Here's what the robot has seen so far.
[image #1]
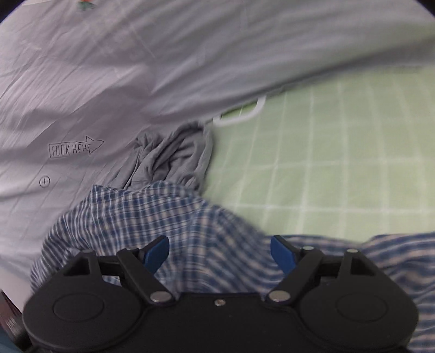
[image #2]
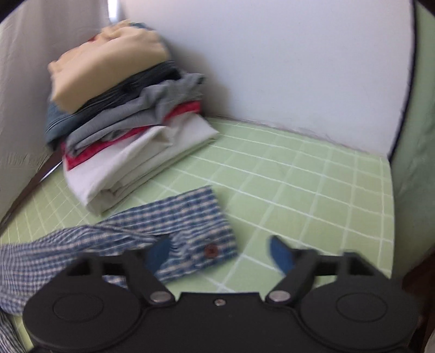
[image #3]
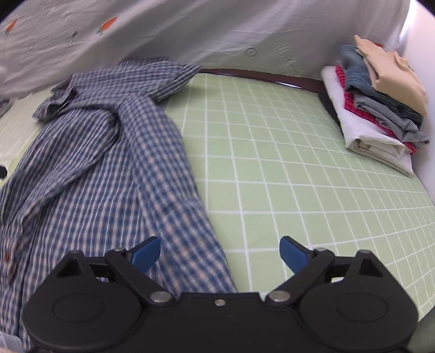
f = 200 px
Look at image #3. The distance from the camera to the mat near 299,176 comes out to 11.1 inches.
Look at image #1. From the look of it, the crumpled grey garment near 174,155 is 12.7 inches from the camera.
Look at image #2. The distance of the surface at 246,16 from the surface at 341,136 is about 10.0 inches.
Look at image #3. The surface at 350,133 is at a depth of 13.3 inches.
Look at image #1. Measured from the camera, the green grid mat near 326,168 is 7.2 inches away.
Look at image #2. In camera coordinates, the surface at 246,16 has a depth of 9.0 inches.
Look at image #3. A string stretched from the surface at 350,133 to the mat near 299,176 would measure 7.1 inches.
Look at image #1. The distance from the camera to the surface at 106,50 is 9.2 inches.
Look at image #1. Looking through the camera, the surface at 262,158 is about 9.4 inches away.
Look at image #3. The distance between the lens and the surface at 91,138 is 9.7 inches.
